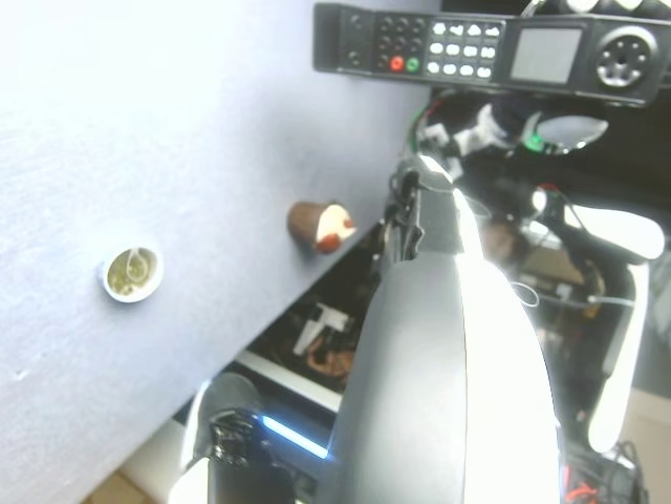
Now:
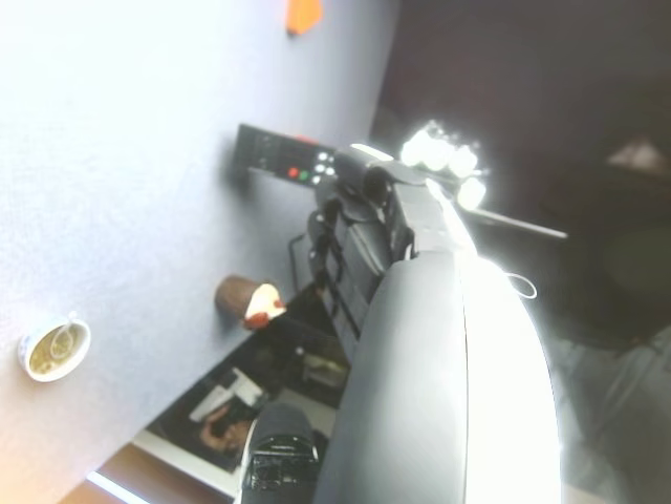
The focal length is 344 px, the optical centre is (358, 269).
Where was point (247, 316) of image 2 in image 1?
[318, 239]
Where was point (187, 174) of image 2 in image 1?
[227, 88]
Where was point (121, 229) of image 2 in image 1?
[170, 153]
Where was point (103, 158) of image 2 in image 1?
[130, 74]
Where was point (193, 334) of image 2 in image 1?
[272, 262]
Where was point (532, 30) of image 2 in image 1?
out of view
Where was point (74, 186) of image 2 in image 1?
[109, 108]
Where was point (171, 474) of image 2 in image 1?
[282, 390]
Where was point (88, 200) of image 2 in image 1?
[127, 122]
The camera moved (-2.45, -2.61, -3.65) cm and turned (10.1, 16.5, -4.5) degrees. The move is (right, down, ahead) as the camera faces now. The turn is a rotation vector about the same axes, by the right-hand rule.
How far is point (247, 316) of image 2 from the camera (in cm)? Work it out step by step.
Match in image 1: (318, 239)
Lens distortion: small
Corrected for the turn = (318, 239) rotated by (-10.1, -16.5, 4.5) degrees = (211, 293)
Disparity in x = 211 - 247 = -36 px
Pixels from centre = 211 - 358 = -147 px
Depth = (focal length * move right - pixels from centre * move ahead) / disparity = (344 * (-2.45) - (-147) * (-3.65)) / (-36) = (-842.8 - 536.55) / (-36) = -1379.35 / (-36) = 38.3 cm
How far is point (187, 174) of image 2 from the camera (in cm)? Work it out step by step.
Match in image 1: (227, 88)
Lens distortion: small
Corrected for the turn = (227, 88) rotated by (-10.1, -16.5, 4.5) degrees = (128, 124)
Disparity in x = 128 - 187 = -59 px
Pixels from centre = 128 - 358 = -230 px
Depth = (focal length * move right - pixels from centre * move ahead) / disparity = (344 * (-2.45) - (-230) * (-3.65)) / (-59) = (-842.8 - 839.5) / (-59) = -1682.3 / (-59) = 28.5 cm
